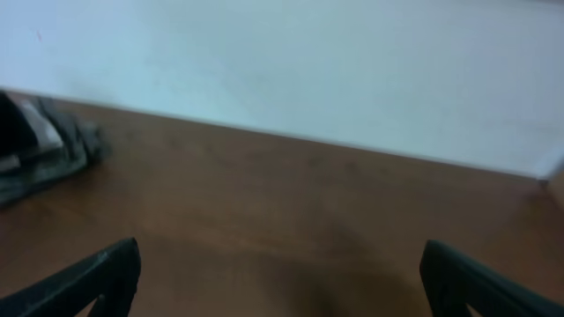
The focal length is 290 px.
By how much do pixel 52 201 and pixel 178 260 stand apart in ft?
0.901

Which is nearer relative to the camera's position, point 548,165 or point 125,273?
point 125,273

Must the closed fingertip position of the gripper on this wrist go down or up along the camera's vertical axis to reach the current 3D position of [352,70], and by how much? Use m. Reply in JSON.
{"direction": "up", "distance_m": 0.222}

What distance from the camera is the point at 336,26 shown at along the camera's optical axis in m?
0.565

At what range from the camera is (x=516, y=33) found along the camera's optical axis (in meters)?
0.520

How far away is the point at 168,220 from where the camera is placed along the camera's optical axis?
19.74 inches

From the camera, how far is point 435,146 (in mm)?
687

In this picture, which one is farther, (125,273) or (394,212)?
(394,212)

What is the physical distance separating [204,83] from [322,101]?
11.34 inches

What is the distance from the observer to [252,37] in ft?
1.984

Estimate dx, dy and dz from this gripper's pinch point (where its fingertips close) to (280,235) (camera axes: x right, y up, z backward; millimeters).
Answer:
(2, -102, -403)

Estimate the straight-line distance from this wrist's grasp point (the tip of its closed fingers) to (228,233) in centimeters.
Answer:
41.8

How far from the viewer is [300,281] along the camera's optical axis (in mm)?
436

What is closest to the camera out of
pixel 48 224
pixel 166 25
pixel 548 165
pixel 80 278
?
pixel 80 278

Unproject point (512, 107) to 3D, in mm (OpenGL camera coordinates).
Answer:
(496, 105, -602)

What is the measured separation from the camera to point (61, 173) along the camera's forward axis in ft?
1.740

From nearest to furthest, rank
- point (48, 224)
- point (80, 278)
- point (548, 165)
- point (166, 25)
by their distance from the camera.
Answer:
point (80, 278) < point (48, 224) < point (166, 25) < point (548, 165)

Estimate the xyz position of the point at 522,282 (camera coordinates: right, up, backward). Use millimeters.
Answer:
(399, -206, -466)

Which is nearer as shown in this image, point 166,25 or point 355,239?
point 355,239

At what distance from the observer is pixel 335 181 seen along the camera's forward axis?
0.617 m

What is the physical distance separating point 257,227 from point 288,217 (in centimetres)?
6.1

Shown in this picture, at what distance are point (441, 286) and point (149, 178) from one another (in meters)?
0.585

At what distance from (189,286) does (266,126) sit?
16.79 inches

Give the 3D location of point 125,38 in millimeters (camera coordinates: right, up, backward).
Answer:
(-354, 274, -652)

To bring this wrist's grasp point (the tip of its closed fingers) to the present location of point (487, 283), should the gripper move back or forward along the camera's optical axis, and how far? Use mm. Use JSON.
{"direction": "back", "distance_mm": 28}

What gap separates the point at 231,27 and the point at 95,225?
1.503 feet

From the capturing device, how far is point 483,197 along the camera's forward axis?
621mm
